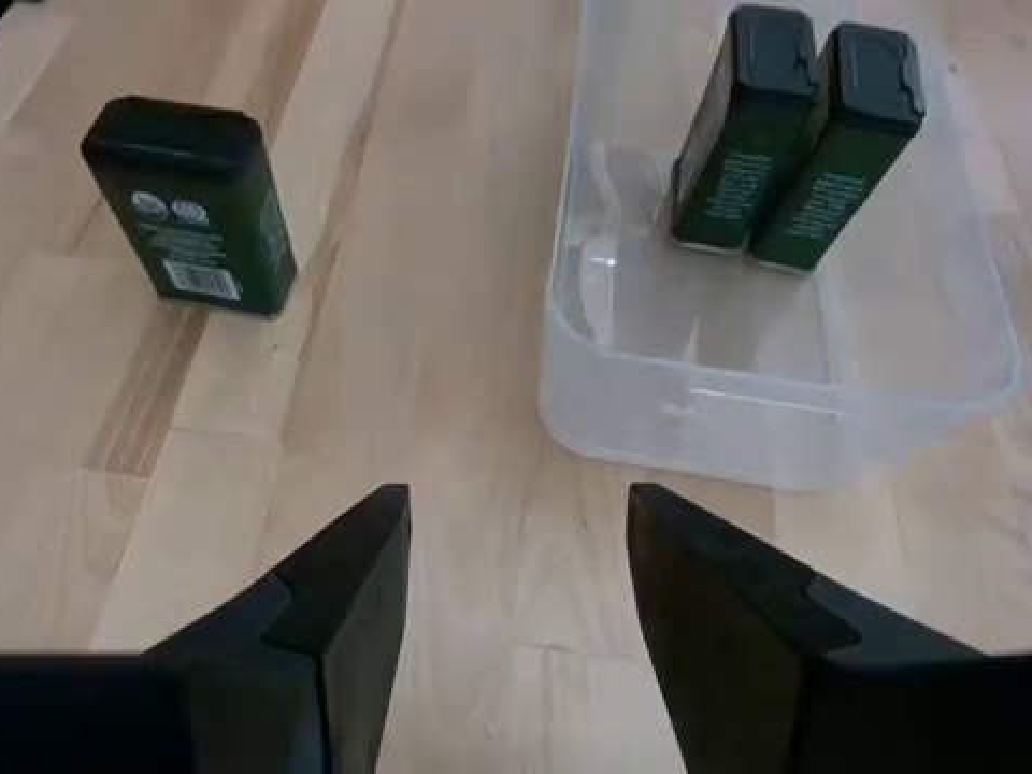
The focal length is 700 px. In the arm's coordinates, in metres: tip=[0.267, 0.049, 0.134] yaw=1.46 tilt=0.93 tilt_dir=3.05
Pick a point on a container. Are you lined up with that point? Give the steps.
Container: at (858, 351)
Spot straight below the gripper: (494, 675)
Gap right in the picture ≈ 0.161 m
Gap up in the picture ≈ 0.131 m
Picture right, in the arm's axes = (cos(yaw), sin(yaw)) = (cos(1.46), sin(1.46)) = (0.111, 0.994)
Picture up, in the arm's axes = (-sin(yaw), cos(yaw)) = (-0.994, 0.111)
Move = gap right × picture right + gap up × picture up = 0.161 × (0.111, 0.994) + 0.131 × (-0.994, 0.111) = (-0.112, 0.175) m
Goal = tip + move = (0.267, 0.049) + (-0.112, 0.175) = (0.155, 0.224) m
Distance to move = √((-0.112)² + 0.175²) = 0.208 m
Lined up (within 0.02 m)? 0.208 ≥ 0.02, so no
